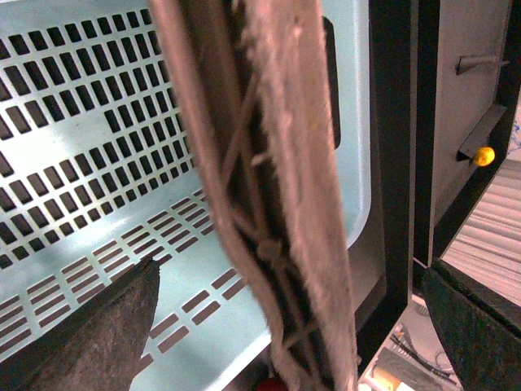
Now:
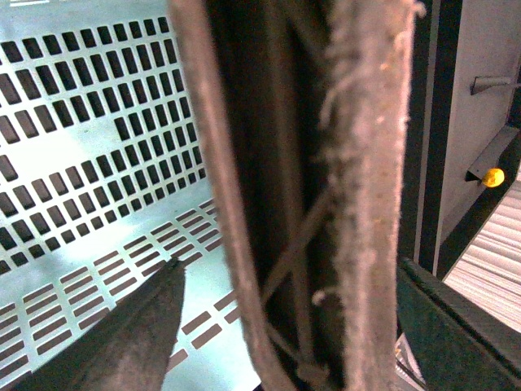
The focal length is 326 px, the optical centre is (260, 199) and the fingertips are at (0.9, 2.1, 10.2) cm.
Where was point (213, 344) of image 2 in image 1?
[212, 320]
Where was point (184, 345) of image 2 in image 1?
[185, 322]
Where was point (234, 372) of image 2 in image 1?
[233, 343]
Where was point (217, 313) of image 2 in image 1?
[215, 291]
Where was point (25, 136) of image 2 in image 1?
[18, 132]
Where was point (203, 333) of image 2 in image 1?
[203, 310]
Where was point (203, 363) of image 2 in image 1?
[203, 337]
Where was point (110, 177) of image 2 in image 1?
[104, 169]
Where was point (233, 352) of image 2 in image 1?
[231, 325]
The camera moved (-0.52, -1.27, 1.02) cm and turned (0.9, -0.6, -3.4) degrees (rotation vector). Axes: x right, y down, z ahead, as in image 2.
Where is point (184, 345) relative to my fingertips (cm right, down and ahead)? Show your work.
Same point in image 1: (185, 322)
Lens distortion: small
Without the rotation = (185, 322) rotated by (-0.9, 0.6, 3.4) degrees = (181, 323)
Parallax in y = 323 − 345 = -22 px
Pixels from centre = 323 − 199 = 124 px
Depth = (focal length × move down − pixels from centre × move ahead) / parallax = (326 × (-1.27) − 124 × 1.02) / (-22) = (-414.02 − 126.48) / (-22) = -540.5 / (-22) = 24.6 cm
Right of the camera ≈ -5.8 cm
Down from the camera ≈ 11.1 cm
From the fingertips = (right, down, depth) − fingertips = (-5.8, 11.1, 24.6) − (0.9, 2.1, 10.2) = (-6.7, 9.0, 14.4) cm
Between the fingers? no
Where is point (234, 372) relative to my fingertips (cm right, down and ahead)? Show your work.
Same point in image 1: (233, 343)
Lens distortion: small
Without the rotation = (233, 343) rotated by (-0.9, 0.6, 3.4) degrees = (228, 347)
Parallax in y = 347 − 372 = -25 px
Pixels from centre = 347 − 199 = 148 px
Depth = (focal length × move down − pixels from centre × move ahead) / parallax = (326 × (-1.27) − 148 × 1.02) / (-25) = (-414.02 − 150.96) / (-25) = -564.98 / (-25) = 22.6 cm
Right of the camera = (x − centre x) × depth / focal length = (234 − 260) × 22.6 / 326 = -1.8 cm
Down from the camera = (y − centre y) × depth / focal length = (372 − 199) × 22.6 / 326 = 12.0 cm
From the fingertips = (right, down, depth) − fingertips = (-1.8, 12.0, 22.6) − (0.9, 2.1, 10.2) = (-2.7, 9.9, 12.4) cm
Between the fingers? no
